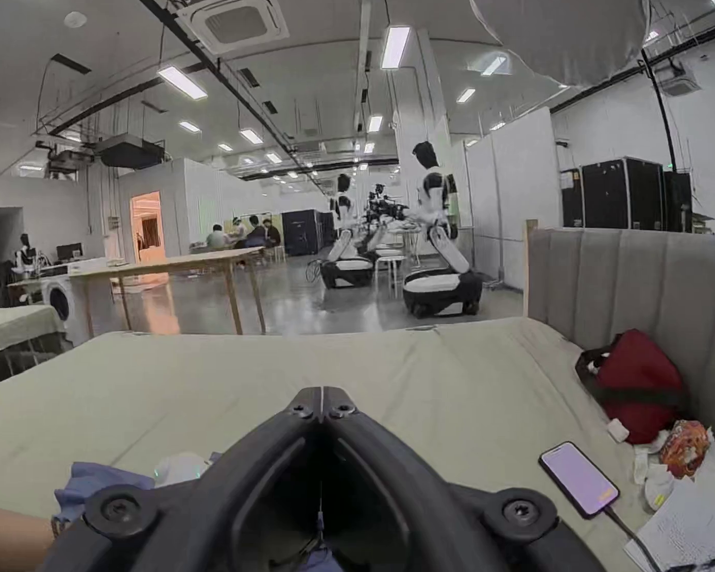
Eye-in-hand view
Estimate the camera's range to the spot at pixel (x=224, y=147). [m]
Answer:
~7.960 metres
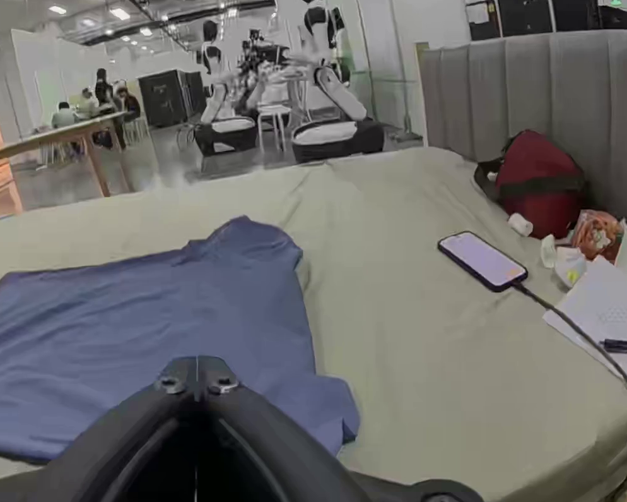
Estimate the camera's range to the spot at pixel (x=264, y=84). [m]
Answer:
~4.667 metres
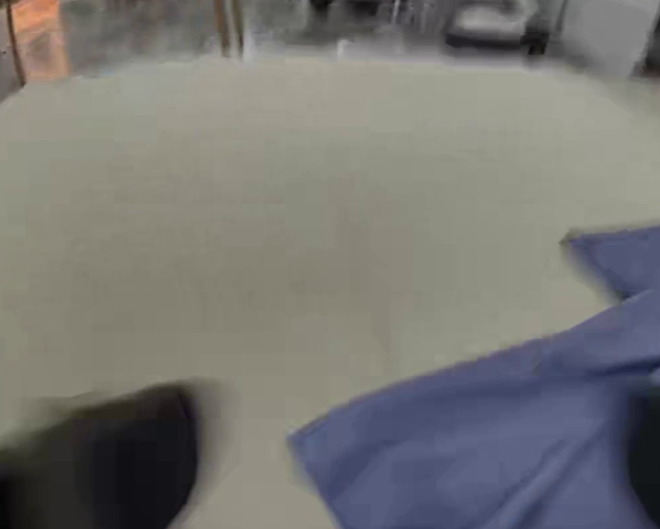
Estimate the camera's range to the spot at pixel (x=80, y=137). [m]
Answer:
~0.498 metres
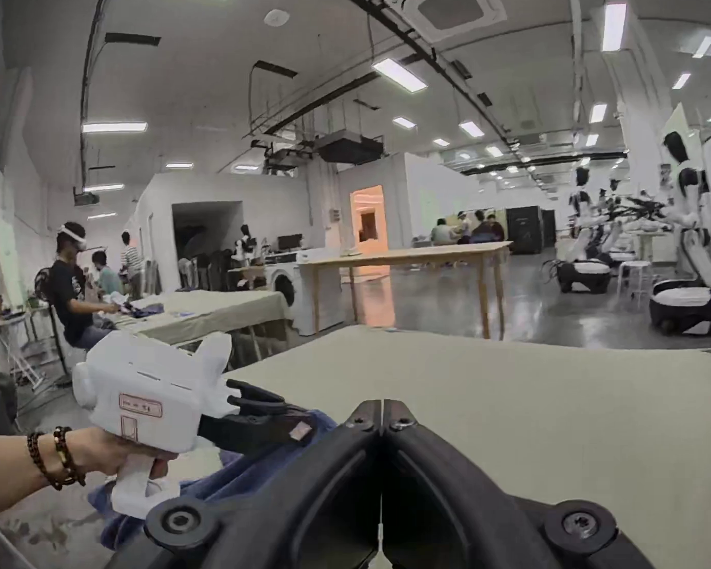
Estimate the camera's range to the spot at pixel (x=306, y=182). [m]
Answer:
~8.199 metres
